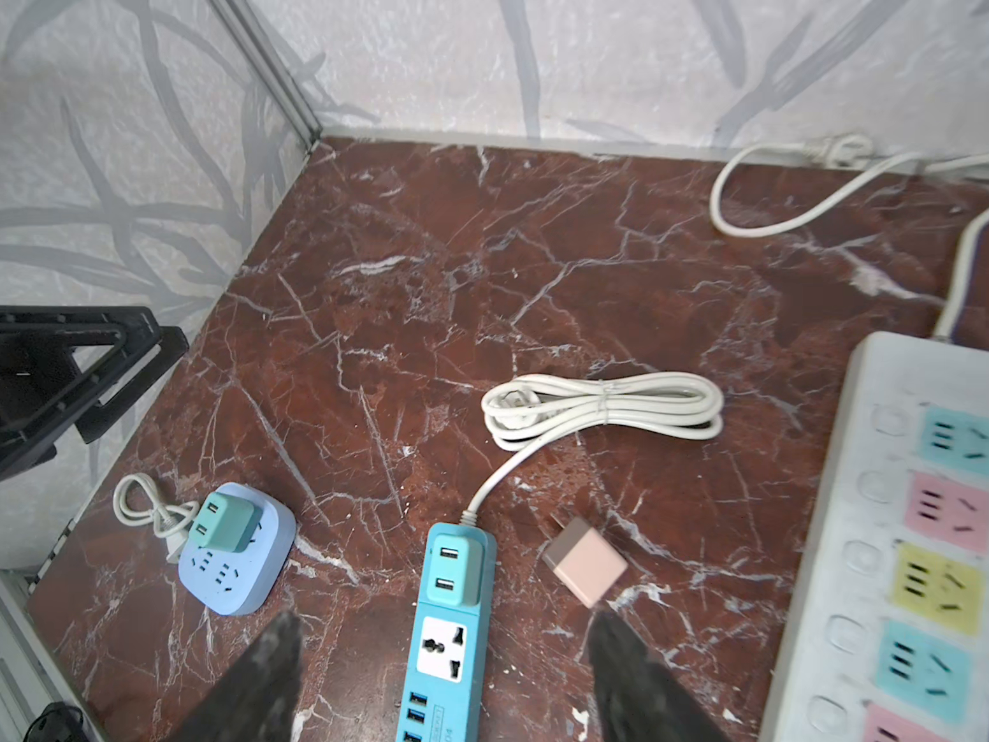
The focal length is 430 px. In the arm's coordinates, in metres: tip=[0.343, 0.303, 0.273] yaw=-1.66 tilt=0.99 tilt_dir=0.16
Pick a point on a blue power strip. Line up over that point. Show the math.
Blue power strip: pixel (440, 699)
Where the gripper would land: (563, 623)
Error right in the image ≈ -0.086 m
Error up in the image ≈ -0.043 m
Image right, in the arm's axes = (cos(yaw), sin(yaw)) = (cos(-1.66), sin(-1.66)) = (-0.089, -0.996)
Image up, in the arm's axes = (-sin(yaw), cos(yaw)) = (0.996, -0.089)
Move = error right * image right + error up * image up = -0.086 * (-0.089, -0.996) + (-0.043) * (0.996, -0.089) = (-0.035, 0.089) m
Goal = tip + move = (0.343, 0.303) + (-0.035, 0.089) = (0.308, 0.392) m
Distance to move = sqrt((-0.035)^2 + 0.089^2) = 0.096 m
Lined up already (within 0.02 m)? 0.096 >= 0.02, so no
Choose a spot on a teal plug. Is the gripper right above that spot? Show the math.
Teal plug: pixel (228, 519)
Where the gripper would land: (563, 623)
Error right in the image ≈ -0.263 m
Error up in the image ≈ 0.078 m
Image right, in the arm's axes = (cos(yaw), sin(yaw)) = (cos(-1.66), sin(-1.66)) = (-0.089, -0.996)
Image up, in the arm's axes = (-sin(yaw), cos(yaw)) = (0.996, -0.089)
Move = error right * image right + error up * image up = -0.263 * (-0.089, -0.996) + 0.078 * (0.996, -0.089) = (0.101, 0.255) m
Goal = tip + move = (0.343, 0.303) + (0.101, 0.255) = (0.444, 0.558) m
Distance to move = sqrt(0.101^2 + 0.255^2) = 0.274 m
Lined up (within 0.02 m)? 0.274 >= 0.02, so no
